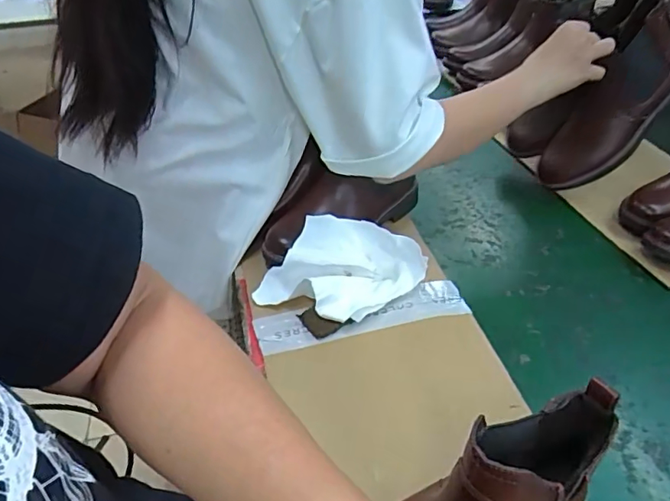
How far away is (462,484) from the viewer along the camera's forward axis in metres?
0.343

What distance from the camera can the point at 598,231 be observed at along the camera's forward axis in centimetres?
76.1

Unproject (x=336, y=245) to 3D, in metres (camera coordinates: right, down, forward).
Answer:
(0.001, -0.006, 0.641)

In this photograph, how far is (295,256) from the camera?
618 mm

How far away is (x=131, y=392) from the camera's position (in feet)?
0.852

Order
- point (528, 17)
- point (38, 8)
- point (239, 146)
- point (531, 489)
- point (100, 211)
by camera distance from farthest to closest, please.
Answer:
point (38, 8) → point (528, 17) → point (239, 146) → point (531, 489) → point (100, 211)

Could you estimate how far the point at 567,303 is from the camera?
0.657 metres

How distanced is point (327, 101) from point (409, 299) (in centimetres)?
24.6

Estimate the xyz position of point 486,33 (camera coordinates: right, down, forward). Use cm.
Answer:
(33.2, -47.3, 116.4)

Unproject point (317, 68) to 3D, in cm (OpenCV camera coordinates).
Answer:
(-1.8, -18.7, 54.8)

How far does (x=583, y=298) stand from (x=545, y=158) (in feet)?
0.801

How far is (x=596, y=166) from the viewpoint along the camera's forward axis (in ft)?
2.524

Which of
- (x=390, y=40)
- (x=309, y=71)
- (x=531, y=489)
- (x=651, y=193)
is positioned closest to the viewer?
(x=531, y=489)

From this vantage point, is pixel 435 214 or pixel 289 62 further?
pixel 435 214

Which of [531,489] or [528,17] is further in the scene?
[528,17]

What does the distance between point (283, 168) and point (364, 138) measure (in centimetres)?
18.0

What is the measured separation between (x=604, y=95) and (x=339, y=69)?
16.17 inches

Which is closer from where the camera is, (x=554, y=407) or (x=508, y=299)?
(x=554, y=407)

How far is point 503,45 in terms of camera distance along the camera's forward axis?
1.090 metres

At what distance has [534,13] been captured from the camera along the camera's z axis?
1.051 metres

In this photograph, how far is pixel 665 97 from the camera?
74.1 centimetres

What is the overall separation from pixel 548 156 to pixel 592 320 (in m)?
0.278

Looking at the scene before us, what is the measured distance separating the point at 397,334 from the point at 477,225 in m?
0.271
